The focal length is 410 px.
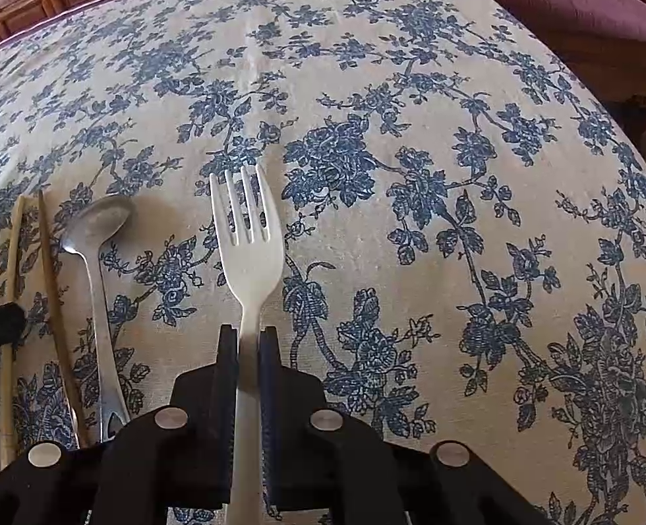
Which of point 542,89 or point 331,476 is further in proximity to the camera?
point 542,89

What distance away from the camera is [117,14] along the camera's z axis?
41.6 cm

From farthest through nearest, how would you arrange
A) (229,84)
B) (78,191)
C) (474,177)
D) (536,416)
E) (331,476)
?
(229,84)
(78,191)
(474,177)
(536,416)
(331,476)

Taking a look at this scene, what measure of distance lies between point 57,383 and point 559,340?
0.696 ft

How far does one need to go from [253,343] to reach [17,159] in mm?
269

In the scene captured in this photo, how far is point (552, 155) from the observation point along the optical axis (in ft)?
0.651

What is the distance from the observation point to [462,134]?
0.692 feet

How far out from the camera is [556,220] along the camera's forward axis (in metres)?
0.174

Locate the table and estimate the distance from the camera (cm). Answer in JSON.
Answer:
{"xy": [447, 124], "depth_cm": 21.7}

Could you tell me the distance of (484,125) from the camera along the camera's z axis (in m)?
0.214

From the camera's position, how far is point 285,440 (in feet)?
0.252

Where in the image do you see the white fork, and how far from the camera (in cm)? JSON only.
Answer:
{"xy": [247, 250], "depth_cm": 15.5}

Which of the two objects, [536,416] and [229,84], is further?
[229,84]

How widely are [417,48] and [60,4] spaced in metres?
1.286

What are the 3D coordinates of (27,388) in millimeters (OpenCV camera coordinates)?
(-132, 61, 143)

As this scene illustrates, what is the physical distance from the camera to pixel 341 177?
0.200 meters

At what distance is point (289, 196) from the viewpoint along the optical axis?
19.5 centimetres

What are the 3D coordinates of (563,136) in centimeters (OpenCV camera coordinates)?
(14.9, -7.1, 20.6)

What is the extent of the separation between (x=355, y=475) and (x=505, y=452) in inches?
3.37
